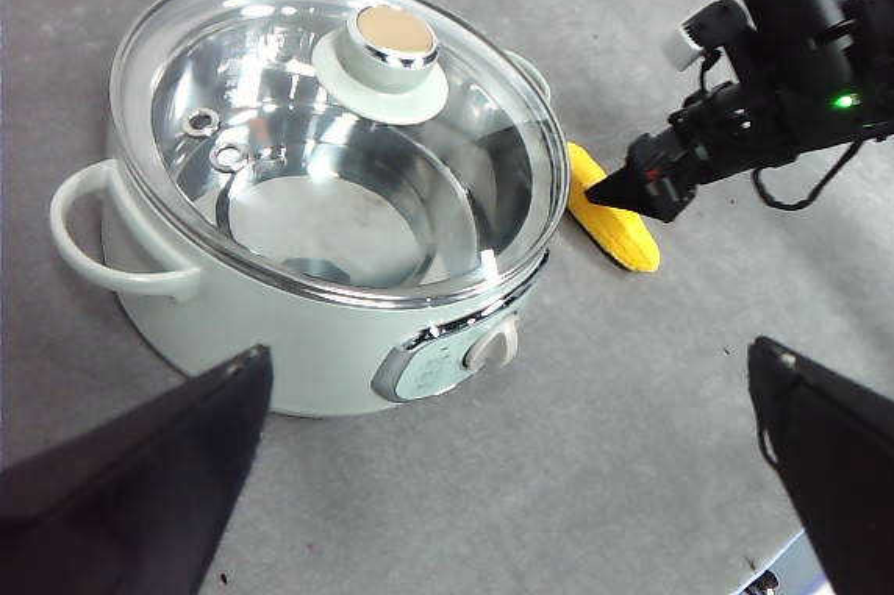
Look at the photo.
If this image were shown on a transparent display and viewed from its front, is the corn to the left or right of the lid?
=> Right
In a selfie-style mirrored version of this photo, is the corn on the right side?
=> No
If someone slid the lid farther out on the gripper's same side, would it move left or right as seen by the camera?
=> Left
